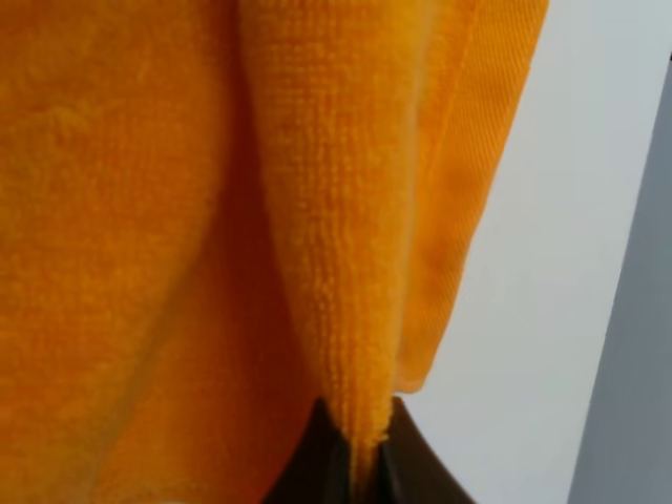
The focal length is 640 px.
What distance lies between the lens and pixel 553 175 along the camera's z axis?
0.259 metres

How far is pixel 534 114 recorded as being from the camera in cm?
23.7

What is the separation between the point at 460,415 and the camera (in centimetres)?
28.7

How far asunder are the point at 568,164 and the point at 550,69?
45 millimetres

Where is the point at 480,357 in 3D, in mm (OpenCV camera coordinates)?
(62, 45, 280)

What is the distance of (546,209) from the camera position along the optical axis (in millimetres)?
264

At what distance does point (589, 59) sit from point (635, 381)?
0.226 meters

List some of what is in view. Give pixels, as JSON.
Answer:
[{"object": "towel", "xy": [316, 210]}]

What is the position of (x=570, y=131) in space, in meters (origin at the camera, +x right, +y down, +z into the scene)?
(0.092, -0.048, 0.254)

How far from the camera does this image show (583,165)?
0.879 feet

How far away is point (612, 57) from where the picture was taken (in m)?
0.253

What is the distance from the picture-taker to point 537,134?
242 millimetres

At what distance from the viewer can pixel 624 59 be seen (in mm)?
258
